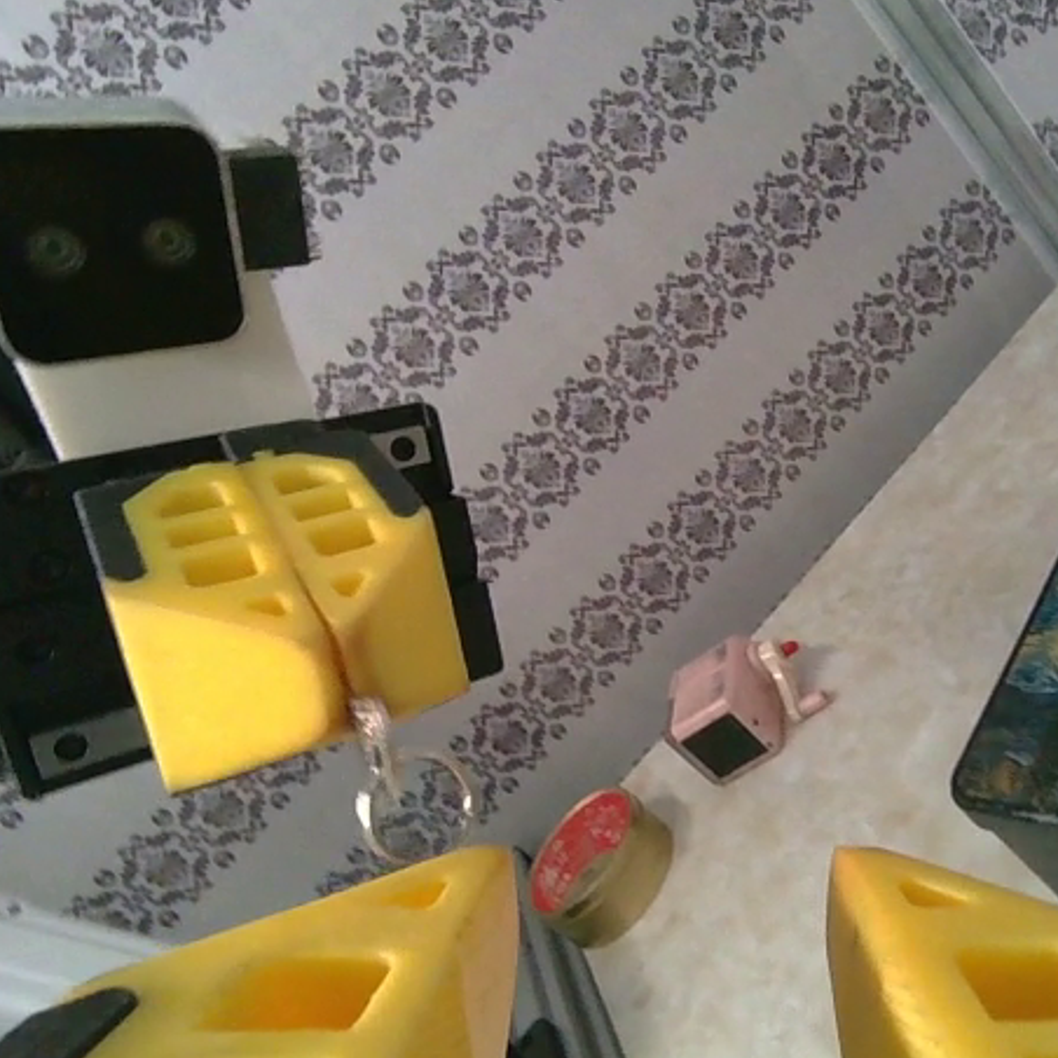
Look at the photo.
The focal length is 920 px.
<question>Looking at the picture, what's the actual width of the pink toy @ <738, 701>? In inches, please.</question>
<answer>about 3.7 inches</answer>
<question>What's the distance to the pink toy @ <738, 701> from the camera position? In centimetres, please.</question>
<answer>about 58.2 centimetres</answer>
